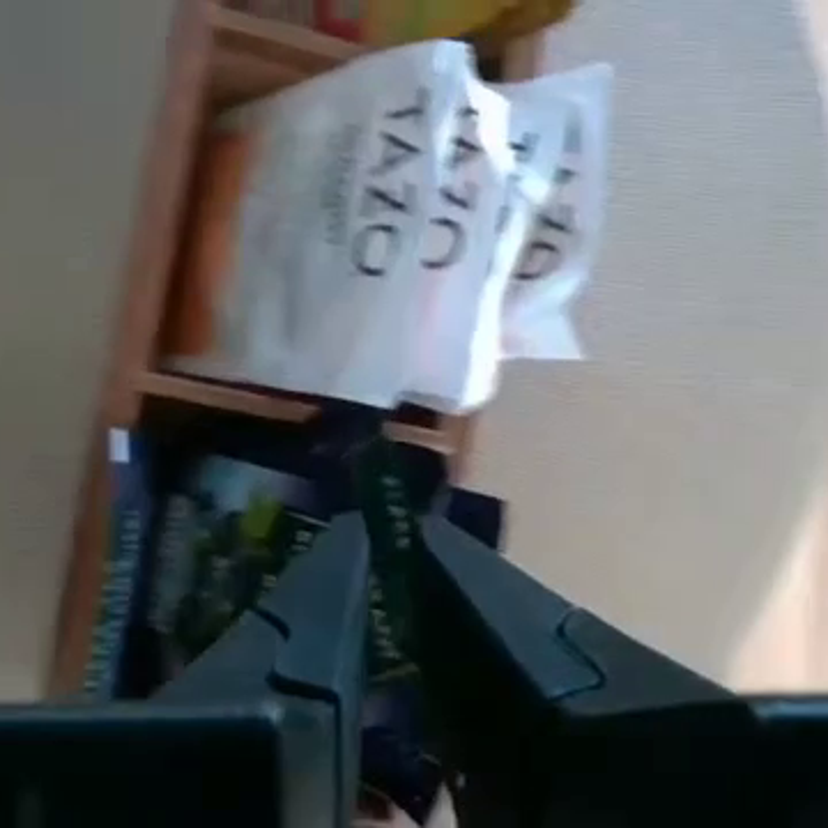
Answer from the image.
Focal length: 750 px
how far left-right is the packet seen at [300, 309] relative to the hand Left 1.5 cm.
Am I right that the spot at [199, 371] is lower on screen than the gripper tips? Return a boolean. False.
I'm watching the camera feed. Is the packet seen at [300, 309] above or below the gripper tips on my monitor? Above.
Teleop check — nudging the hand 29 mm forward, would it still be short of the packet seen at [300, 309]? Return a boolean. True
